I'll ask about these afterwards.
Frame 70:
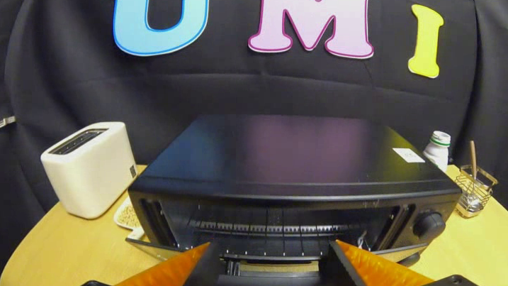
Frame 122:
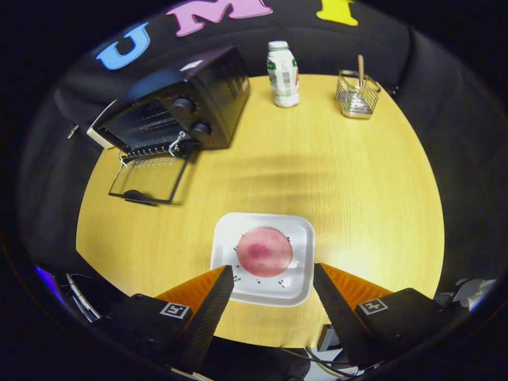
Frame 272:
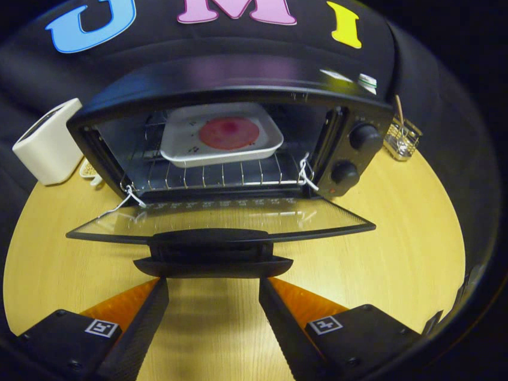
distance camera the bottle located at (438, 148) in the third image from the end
About 0.315 meters.
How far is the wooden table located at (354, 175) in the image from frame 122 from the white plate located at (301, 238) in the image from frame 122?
About 0.148 meters.
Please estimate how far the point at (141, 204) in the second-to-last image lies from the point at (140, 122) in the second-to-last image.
About 0.308 meters.
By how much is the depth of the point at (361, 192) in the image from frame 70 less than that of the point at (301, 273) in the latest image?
0.052 meters.
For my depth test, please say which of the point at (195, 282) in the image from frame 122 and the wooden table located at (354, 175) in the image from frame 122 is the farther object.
The wooden table located at (354, 175) in the image from frame 122.
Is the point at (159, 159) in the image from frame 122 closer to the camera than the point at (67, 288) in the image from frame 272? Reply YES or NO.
NO.
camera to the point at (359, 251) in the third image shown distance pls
About 0.241 meters.
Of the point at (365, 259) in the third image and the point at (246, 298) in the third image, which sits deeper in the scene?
The point at (365, 259) in the third image.
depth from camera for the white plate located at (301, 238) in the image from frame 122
About 0.237 meters.
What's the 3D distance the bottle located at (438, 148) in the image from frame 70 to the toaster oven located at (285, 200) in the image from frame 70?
About 0.339 meters.
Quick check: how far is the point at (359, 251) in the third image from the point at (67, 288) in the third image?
About 0.449 meters.
